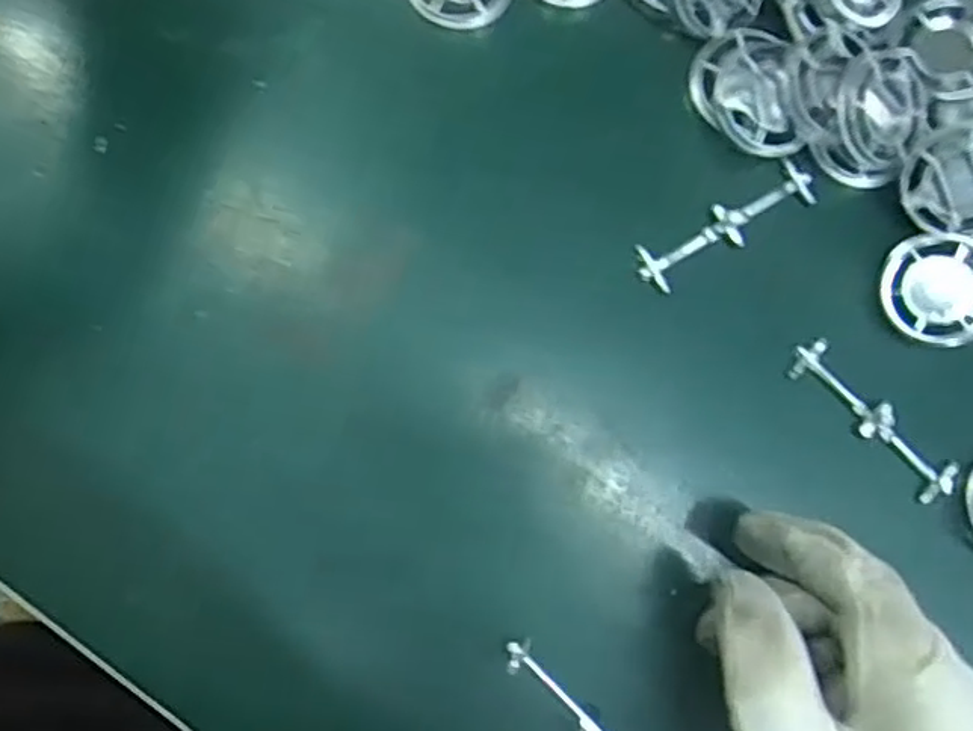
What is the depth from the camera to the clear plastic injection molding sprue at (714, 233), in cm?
32.6
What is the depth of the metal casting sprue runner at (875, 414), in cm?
31.6
